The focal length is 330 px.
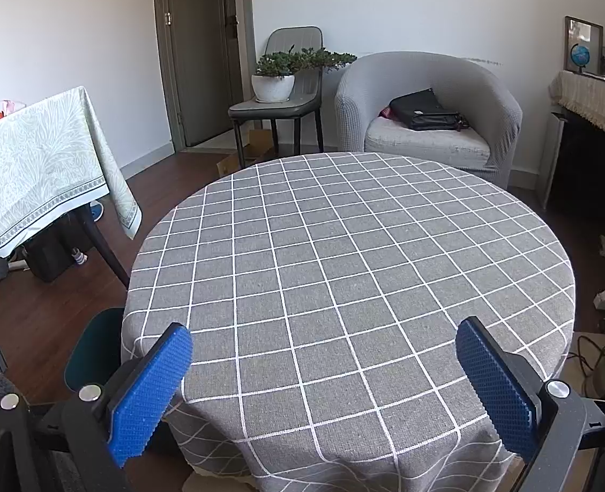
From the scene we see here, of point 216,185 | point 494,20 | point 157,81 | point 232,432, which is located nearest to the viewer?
point 232,432

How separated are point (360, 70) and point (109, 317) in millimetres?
1264

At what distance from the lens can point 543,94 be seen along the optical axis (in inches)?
47.84

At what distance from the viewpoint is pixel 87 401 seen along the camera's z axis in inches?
2.52

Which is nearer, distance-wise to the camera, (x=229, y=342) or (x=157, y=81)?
(x=229, y=342)

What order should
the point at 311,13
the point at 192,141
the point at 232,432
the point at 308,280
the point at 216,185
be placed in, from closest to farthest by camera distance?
the point at 232,432
the point at 308,280
the point at 216,185
the point at 311,13
the point at 192,141

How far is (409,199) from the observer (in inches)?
15.71

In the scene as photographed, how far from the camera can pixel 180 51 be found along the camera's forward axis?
7.004 ft

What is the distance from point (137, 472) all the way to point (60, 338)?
0.597 m

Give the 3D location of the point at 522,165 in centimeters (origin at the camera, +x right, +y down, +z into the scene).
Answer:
(119.2, -42.5, 146.2)

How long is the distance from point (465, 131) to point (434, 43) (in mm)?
569

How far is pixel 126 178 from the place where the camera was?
209.7cm

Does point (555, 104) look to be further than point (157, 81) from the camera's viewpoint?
No

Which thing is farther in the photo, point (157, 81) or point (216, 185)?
point (157, 81)

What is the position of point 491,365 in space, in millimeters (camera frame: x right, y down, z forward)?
(53, 35, 78)

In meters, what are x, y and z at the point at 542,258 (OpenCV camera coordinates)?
(0.245, 0.017, 0.273)

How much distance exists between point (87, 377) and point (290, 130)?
69.39 inches

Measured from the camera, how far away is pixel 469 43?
4.119 ft

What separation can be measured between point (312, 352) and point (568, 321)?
21.3 centimetres

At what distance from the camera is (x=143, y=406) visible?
7.7 centimetres

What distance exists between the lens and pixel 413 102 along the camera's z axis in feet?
4.393

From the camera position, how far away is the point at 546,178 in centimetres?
126.0

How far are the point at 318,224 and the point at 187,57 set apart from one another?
2549 millimetres
